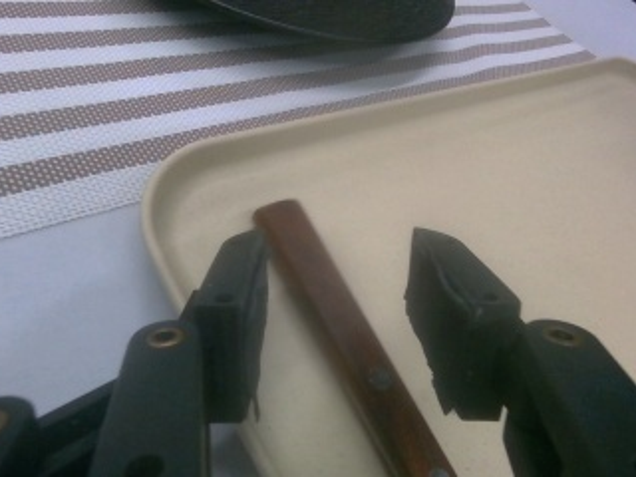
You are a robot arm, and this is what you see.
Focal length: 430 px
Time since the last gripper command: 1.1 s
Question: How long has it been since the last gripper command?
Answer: 1.1 s

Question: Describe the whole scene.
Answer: The two dark jaws of a gripper are open above a cream tray with a raised rim. A brown, wood-like handle with metal rivets lies between them. Behind the tray are a striped mat and part of a dark, rounded object.

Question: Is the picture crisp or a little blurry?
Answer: It is a little soft and grainy rather than crisp.

Question: Checking: how far is the spot at <430, 317> from my camera right now? Tell me briefly.
Answer: Around 8.9 cm.

Question: Tell me if the spot at <360, 92> is beyond 30 cm from the camera. Answer yes or no.
Answer: No.

Question: Estimate the distance from the camera to the handle at <342, 318>. Tell me briefly.
Answer: Maybe 12.2 cm.

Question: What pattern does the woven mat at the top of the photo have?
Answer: Brown and white stripes

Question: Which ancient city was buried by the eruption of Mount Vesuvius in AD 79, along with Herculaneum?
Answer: Pompeii

